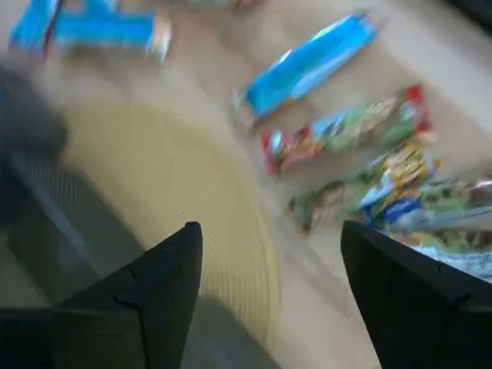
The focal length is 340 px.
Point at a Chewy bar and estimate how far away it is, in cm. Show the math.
Location: (308, 65)
Endpoints: (293, 49), (317, 84)
Apparent span = sqrt((317 - 293)^2 + (84 - 49)^2) = 42 px
Real span ≈ 3.5 cm
Distance = focal length * real span / apparent span = 340 * 3.5 / 42 = 28.3 cm
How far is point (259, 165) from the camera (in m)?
0.295
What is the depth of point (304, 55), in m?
0.261
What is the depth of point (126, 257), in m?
0.276
